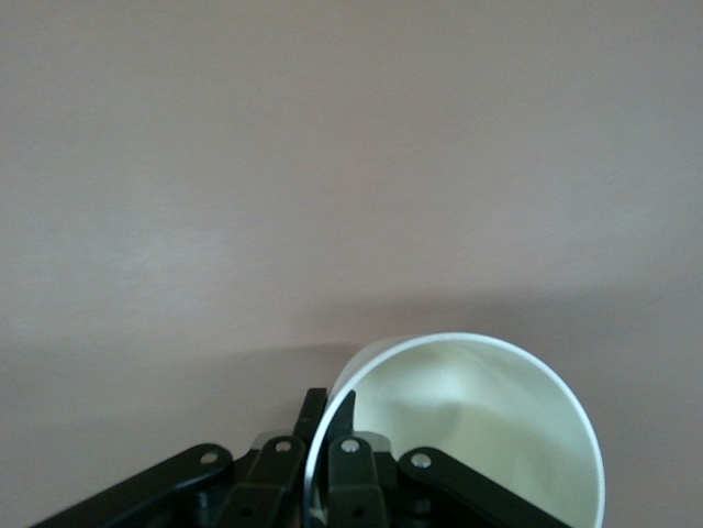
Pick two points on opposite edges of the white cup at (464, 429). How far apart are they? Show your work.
Real size ≈ 8.3 cm
Edges: (318, 428), (593, 431)
Size in the image = √((593 − 318)² + (431 − 428)²) = 275 px
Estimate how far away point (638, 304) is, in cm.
24.2
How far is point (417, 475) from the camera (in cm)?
10.4
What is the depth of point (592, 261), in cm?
24.1
